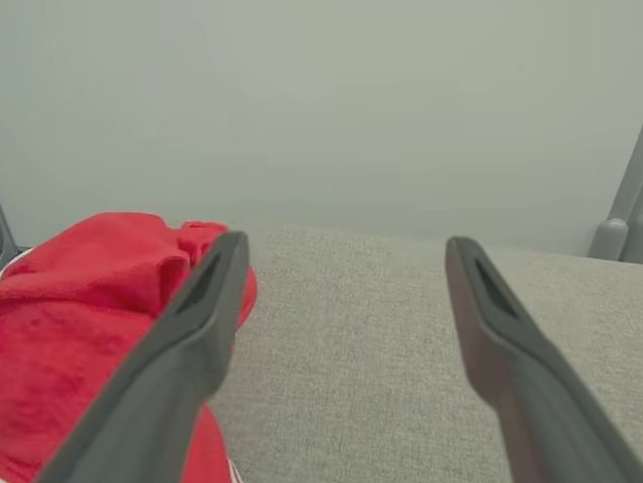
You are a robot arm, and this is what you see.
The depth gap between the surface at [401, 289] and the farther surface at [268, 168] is 348 millimetres.
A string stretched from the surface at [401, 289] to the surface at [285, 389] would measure 116 millimetres.
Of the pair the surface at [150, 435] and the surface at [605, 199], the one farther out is the surface at [605, 199].
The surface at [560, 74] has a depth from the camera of 571 millimetres.
